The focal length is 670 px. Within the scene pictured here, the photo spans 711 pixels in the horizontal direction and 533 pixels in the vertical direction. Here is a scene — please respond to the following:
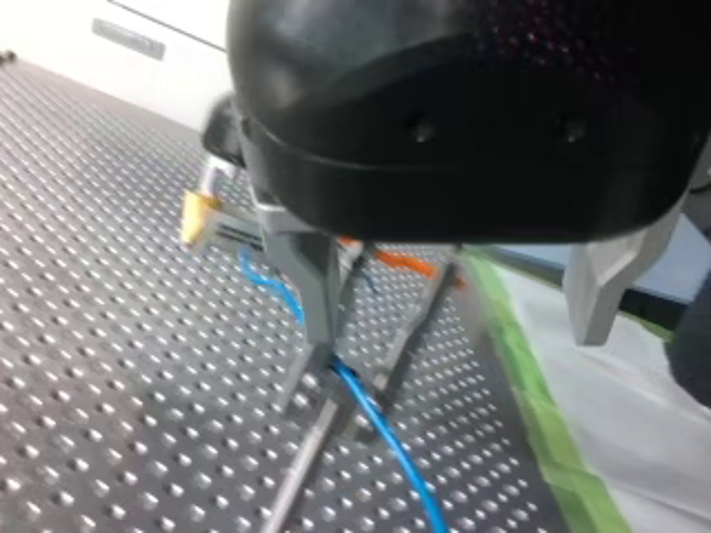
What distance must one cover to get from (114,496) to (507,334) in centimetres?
42.5

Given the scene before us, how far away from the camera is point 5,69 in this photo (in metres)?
0.707

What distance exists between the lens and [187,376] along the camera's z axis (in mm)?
375

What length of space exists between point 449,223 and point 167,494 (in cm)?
24.3

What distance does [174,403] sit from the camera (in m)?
0.351

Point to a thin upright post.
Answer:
(301, 471)

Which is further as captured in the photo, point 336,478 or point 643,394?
point 643,394

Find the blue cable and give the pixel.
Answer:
(381,429)

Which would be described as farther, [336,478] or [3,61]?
[3,61]

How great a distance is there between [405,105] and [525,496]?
36.5 centimetres

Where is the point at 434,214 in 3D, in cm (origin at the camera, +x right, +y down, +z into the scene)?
(1.1, -0.8, 9.7)

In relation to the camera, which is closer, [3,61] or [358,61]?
[358,61]

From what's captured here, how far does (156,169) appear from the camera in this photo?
63.3cm

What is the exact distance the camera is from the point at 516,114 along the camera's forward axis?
8.5 centimetres

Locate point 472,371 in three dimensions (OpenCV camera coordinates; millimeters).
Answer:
(92, 83, 524)

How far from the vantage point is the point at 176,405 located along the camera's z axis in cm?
35.0

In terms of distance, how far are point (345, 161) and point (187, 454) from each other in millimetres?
263

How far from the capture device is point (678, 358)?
2.647ft

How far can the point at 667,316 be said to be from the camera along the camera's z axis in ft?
3.089
